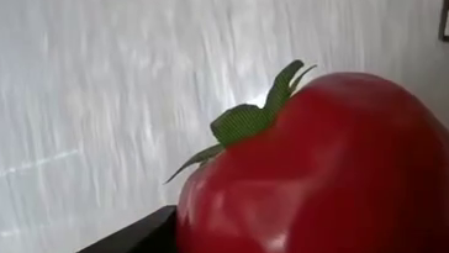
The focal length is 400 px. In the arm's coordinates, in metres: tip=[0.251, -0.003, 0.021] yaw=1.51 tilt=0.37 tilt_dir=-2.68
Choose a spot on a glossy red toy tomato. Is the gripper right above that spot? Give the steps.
Glossy red toy tomato: at (327, 217)
Spot straight below the gripper: (315, 226)
Error right in the image ≈ 0.007 m
Error up in the image ≈ 0.008 m
Image right, in the arm's axes = (cos(yaw), sin(yaw)) = (cos(1.51), sin(1.51)) = (0.061, 0.998)
Image up, in the arm's axes = (-sin(yaw), cos(yaw)) = (-0.998, 0.061)
Move = error right · image right + error up · image up = 0.007 · (0.061, 0.998) + 0.008 · (-0.998, 0.061) = (-0.008, 0.007) m
Target = tip + move = (0.251, -0.003) + (-0.008, 0.007) = (0.243, 0.004) m
Length of the move = √((-0.008)² + 0.007²) = 0.011 m
Lined up (within 0.02 m)? 0.011 < 0.02, so yes
